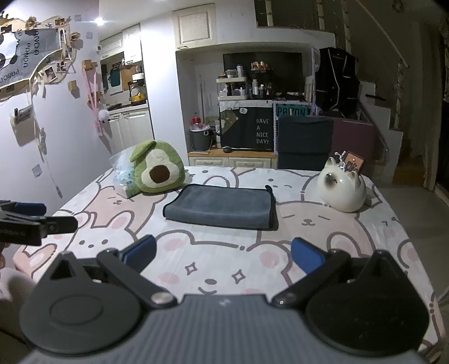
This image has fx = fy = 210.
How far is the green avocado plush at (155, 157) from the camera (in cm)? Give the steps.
Real size ≈ 18.6 cm
Endpoints: (150, 139), (164, 191)
Apparent size = √((164 - 150)² + (191 - 139)²) = 54 px
Distance = focal length · real size / apparent size = 210 · 18.6 / 54 = 72.3 cm
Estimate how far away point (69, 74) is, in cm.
81.8
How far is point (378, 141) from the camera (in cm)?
182.9
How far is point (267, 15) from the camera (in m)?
1.477
